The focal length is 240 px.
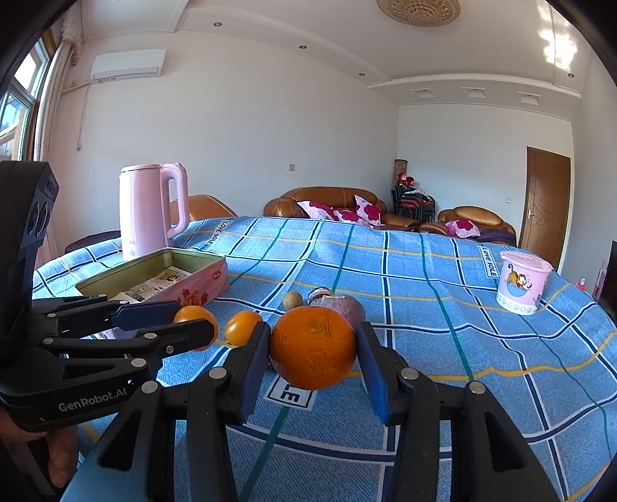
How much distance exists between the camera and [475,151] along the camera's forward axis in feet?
9.837

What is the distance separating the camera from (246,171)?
8.047ft

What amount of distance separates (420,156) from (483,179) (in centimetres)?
130.4

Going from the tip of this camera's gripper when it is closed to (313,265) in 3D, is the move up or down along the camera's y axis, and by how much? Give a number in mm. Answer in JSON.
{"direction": "up", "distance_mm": 38}

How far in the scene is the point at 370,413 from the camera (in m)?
0.146

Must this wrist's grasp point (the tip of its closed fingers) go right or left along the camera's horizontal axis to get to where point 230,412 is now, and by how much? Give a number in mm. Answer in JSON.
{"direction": "left", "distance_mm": 26}

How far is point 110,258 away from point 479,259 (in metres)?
0.824

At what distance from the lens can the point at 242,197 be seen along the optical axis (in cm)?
250.7

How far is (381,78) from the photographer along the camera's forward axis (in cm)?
288.7

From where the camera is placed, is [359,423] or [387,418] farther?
[359,423]

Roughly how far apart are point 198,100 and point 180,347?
269.5cm

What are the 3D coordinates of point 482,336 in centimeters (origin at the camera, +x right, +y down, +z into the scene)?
(20.1, 8.2, 21.5)

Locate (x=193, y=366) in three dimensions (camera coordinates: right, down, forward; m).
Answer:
(-0.105, 0.089, 0.179)

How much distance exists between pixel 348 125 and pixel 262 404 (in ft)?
12.672

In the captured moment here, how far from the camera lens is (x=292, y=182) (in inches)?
113.23

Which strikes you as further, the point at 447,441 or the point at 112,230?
the point at 112,230

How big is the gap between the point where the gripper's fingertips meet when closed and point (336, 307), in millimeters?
86

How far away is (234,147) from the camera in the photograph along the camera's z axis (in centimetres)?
227.2

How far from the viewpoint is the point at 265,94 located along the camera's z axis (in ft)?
7.410

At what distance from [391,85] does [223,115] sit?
287.2 centimetres

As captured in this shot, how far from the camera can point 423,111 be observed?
3479 mm

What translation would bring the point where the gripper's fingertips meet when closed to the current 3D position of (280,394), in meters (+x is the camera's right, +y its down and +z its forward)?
(-0.025, 0.063, 0.034)

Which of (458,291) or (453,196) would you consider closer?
(458,291)

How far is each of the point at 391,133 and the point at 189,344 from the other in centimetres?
486.3

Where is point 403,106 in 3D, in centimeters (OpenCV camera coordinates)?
(186.7, -322.9, 375.3)

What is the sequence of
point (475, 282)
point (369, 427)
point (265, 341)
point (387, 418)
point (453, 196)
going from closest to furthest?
point (387, 418), point (265, 341), point (369, 427), point (475, 282), point (453, 196)

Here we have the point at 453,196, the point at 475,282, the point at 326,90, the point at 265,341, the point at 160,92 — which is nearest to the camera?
the point at 265,341
